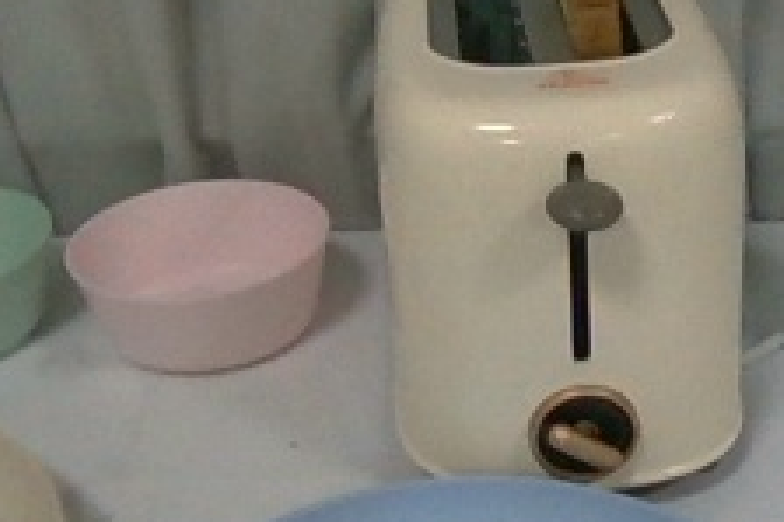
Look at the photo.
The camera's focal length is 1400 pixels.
<question>If this photo were flipped vertically, which side would the toaster be on, left or right?</question>
<answer>right</answer>
<question>Sliding the camera sideways to centre the toaster, which way should it move, left or right?</question>
<answer>right</answer>
